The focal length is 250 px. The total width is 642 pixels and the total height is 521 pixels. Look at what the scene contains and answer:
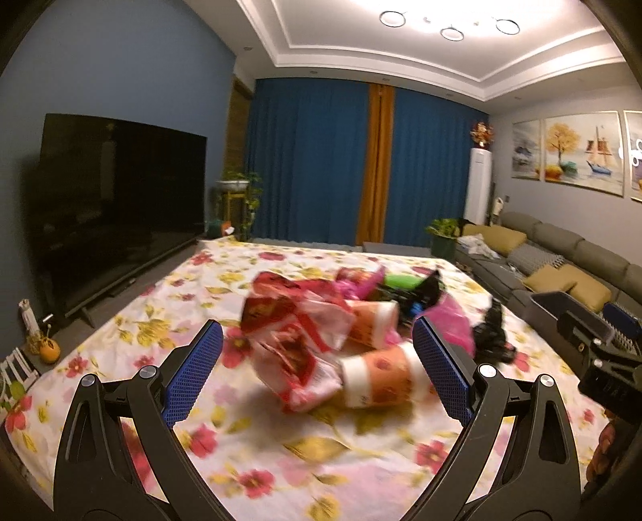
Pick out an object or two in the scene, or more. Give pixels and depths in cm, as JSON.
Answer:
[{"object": "paper cup", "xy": [381, 379], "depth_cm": 20.6}, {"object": "crumpled red-and-white wrapper", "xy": [298, 336], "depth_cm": 22.2}]

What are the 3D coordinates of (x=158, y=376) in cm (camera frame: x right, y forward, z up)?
(-5.2, 6.0, -4.0)

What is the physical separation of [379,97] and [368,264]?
127.42 inches

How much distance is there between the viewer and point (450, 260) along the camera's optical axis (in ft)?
4.741

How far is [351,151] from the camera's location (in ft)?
10.242

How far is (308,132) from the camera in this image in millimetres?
3069

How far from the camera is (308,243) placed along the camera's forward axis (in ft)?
11.406

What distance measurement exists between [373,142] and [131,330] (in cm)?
340.5

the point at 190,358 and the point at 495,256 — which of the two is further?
the point at 495,256

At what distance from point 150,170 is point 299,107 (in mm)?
2543

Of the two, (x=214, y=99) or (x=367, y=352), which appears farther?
(x=214, y=99)

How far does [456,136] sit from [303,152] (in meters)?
2.293

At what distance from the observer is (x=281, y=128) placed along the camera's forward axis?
306.5 centimetres

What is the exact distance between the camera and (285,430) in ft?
0.607

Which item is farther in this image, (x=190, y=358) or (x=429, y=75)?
(x=429, y=75)

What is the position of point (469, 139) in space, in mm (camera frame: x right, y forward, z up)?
(2304, 2883, 1759)

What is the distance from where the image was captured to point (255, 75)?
8.929ft

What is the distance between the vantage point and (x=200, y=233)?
1.847 meters
